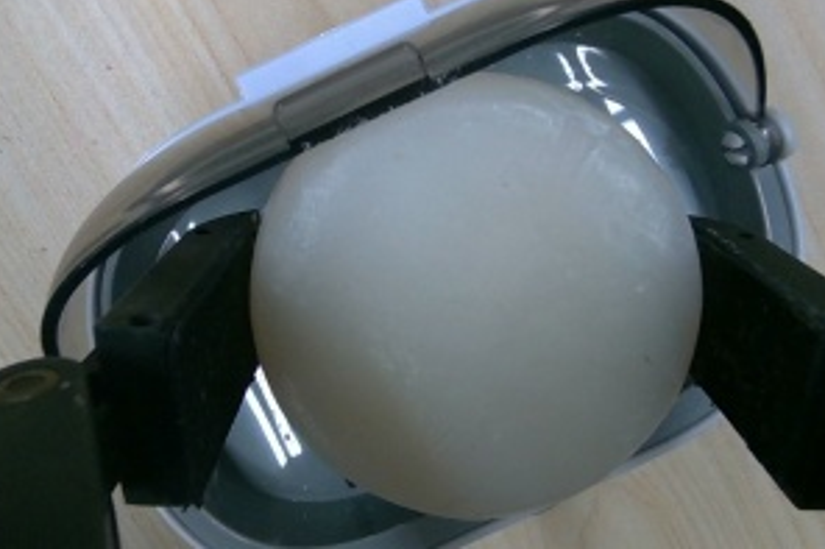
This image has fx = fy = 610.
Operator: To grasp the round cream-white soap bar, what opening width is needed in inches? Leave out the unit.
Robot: 2.4
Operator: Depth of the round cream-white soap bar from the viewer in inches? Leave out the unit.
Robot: 3.1
